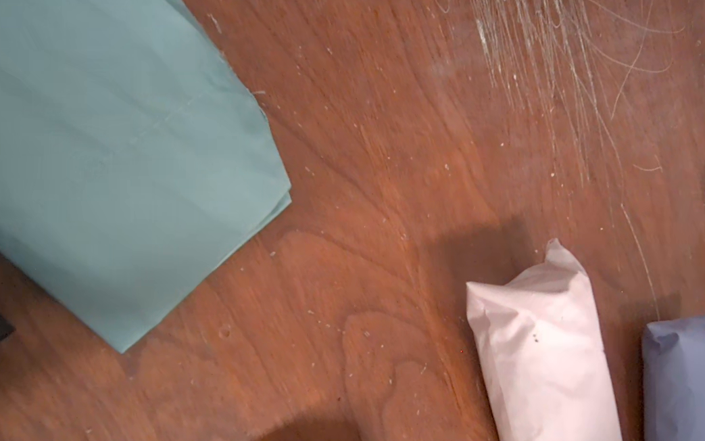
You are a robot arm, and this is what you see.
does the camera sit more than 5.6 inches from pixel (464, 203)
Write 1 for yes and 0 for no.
1
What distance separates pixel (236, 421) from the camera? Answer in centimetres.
It's roughly 16.5 centimetres from the lens.
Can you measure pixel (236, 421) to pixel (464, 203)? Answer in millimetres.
Estimated: 137 millimetres.
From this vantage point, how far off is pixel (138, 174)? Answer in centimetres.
About 15.3 centimetres from the camera.
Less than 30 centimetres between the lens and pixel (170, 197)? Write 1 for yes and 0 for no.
1
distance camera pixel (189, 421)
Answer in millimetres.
160 millimetres or so.
